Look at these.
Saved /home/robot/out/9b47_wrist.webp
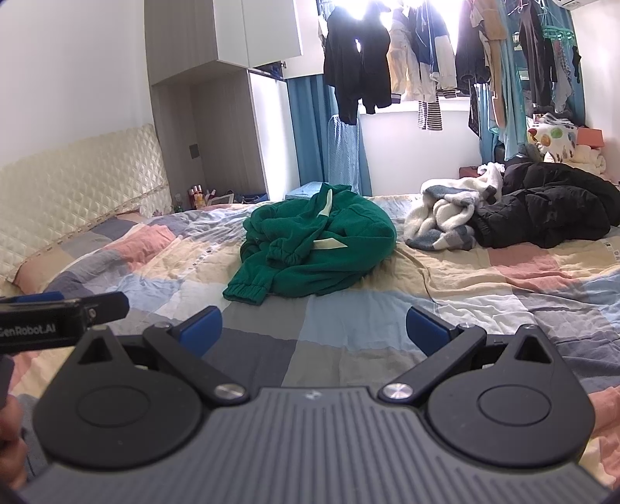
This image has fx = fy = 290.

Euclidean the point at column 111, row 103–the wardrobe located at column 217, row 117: 0.7 meters
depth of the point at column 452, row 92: 1.5 meters
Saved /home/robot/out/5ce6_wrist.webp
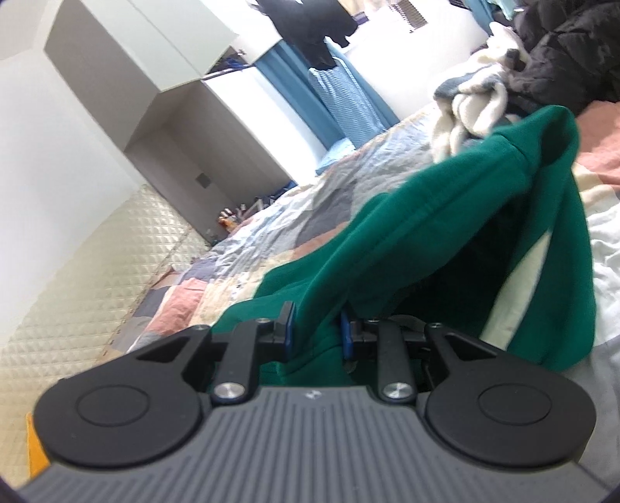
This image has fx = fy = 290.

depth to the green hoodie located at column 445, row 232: 0.1 meters
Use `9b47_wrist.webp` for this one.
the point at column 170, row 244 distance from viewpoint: 1.0 meters
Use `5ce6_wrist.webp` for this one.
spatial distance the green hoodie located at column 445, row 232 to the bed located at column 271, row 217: 1.0 meters
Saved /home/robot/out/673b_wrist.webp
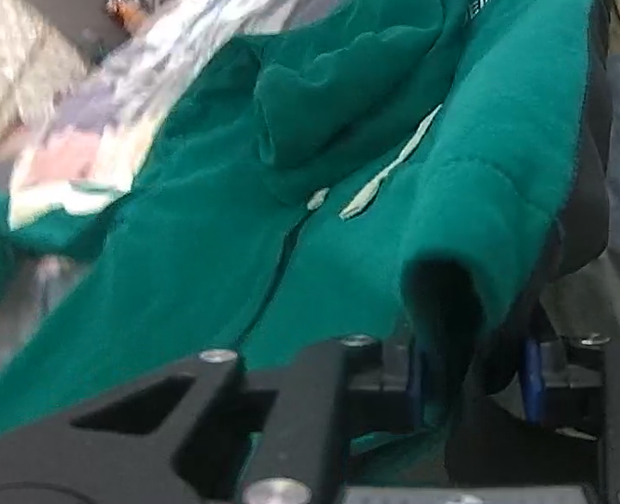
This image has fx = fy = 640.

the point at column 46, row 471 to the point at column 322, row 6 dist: 0.8 meters
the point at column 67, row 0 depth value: 1.6 meters
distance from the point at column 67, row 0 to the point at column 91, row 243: 1.1 meters
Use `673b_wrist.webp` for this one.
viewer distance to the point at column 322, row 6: 0.8 meters
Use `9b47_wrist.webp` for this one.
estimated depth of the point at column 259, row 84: 1.7 meters
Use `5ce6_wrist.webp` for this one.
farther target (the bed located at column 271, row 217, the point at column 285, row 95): The point at column 285, row 95
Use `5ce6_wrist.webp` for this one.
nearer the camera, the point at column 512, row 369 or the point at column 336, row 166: The point at column 512, row 369
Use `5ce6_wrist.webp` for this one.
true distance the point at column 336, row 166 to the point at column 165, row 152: 1.2 meters
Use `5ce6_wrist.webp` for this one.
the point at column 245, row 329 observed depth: 0.1 meters
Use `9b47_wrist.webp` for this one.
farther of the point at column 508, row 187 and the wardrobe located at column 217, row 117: The wardrobe located at column 217, row 117
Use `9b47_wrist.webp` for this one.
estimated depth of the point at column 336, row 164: 1.8 meters
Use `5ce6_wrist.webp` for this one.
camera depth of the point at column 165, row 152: 1.5 meters
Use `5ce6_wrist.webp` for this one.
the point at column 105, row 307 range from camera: 0.9 meters
